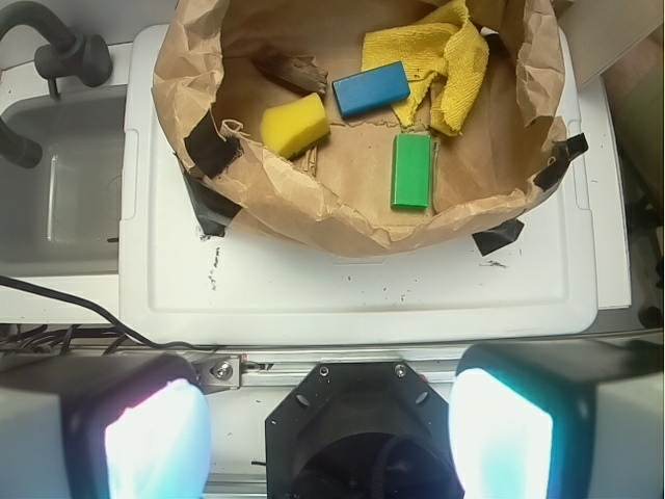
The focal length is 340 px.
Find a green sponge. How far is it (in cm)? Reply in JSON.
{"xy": [414, 173], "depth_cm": 28.3}
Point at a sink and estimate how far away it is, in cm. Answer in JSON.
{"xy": [57, 188], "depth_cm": 31.2}
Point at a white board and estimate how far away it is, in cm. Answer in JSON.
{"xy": [365, 290], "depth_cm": 28.7}
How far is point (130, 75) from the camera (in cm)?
31.3
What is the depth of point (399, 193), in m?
0.283
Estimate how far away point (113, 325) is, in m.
0.294
